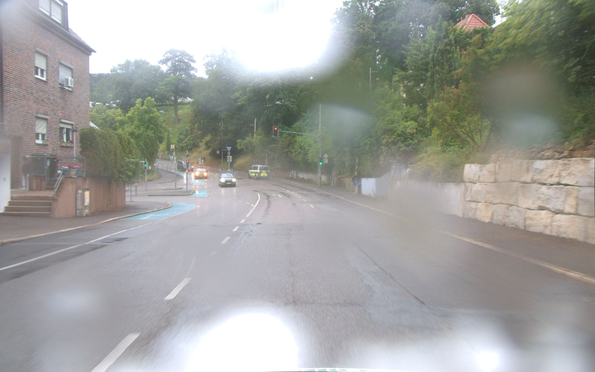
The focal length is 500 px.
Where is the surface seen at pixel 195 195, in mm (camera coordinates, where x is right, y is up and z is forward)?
(-9640, -1092, 44910)

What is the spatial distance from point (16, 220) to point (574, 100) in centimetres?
1917

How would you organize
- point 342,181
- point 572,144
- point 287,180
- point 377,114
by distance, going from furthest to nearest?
point 287,180 > point 342,181 > point 377,114 > point 572,144

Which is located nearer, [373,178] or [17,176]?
[17,176]

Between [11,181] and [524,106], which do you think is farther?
[11,181]

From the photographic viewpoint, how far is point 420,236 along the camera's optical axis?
14111 mm

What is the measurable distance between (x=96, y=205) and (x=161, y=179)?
166 ft

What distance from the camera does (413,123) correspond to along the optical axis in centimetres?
3482

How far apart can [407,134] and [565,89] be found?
17504 millimetres

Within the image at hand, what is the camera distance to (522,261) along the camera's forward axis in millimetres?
9870

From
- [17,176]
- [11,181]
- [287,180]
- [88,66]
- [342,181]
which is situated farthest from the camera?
[287,180]

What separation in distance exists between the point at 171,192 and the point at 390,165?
22732 millimetres

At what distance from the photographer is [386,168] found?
39034 millimetres

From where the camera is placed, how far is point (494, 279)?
8.18 m

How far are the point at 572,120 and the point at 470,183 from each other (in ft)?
17.7

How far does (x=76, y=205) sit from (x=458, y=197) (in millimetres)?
15993

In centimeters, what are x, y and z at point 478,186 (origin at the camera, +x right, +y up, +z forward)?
(662, -13, 1878)

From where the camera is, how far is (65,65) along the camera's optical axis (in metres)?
26.0

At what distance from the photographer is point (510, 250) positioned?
11.3 m

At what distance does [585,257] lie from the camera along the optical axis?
997cm

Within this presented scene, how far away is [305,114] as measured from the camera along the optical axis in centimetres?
7376

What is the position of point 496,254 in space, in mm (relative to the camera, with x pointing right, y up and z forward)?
(4234, -1495, 10900)
